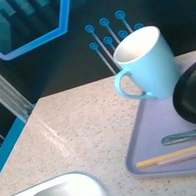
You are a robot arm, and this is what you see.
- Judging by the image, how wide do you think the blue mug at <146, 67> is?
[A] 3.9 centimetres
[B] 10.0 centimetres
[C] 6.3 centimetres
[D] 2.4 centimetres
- [B]
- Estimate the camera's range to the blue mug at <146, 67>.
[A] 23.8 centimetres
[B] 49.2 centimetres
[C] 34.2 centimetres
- [B]
